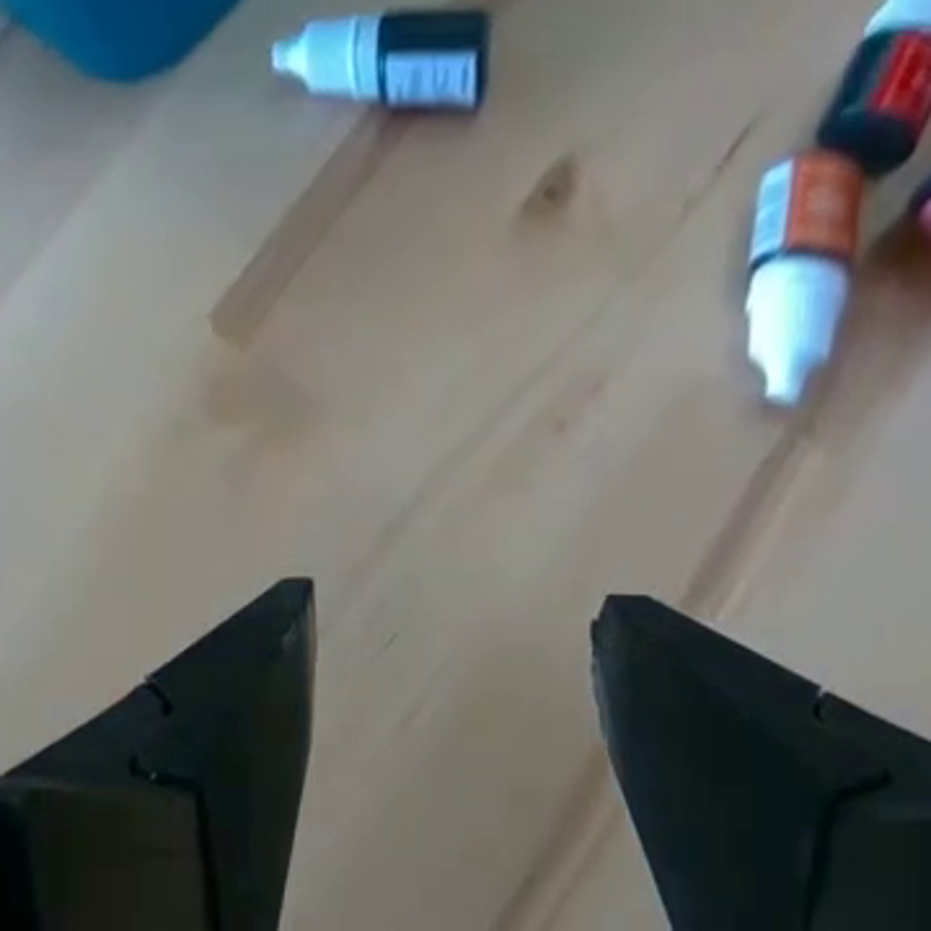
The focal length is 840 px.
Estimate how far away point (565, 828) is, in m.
0.154
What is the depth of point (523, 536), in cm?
16.8
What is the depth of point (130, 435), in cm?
18.1
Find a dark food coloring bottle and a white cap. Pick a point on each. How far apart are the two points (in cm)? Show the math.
Dark food coloring bottle: at (404, 60), depth ~ 17.8 cm
White cap: at (800, 283), depth ~ 15.7 cm
Offset in the image plane ~ 9.1 cm
Depth offset = 17.8 - 15.7 = 2.1 cm
Distance = sqrt(offset in the image plane**2 + depth offset**2) = sqrt(9.1**2 + 2.1**2) = 9.3 cm
